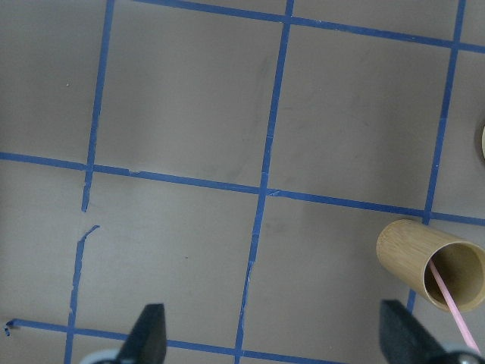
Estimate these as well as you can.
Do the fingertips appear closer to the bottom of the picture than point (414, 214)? Yes.
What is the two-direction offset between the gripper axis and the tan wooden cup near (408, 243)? The gripper should go 187 mm right and 46 mm down.
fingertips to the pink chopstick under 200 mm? No.
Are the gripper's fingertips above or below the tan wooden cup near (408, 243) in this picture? In the picture, the gripper's fingertips are below the tan wooden cup near (408, 243).
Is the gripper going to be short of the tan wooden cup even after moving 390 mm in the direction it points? No.
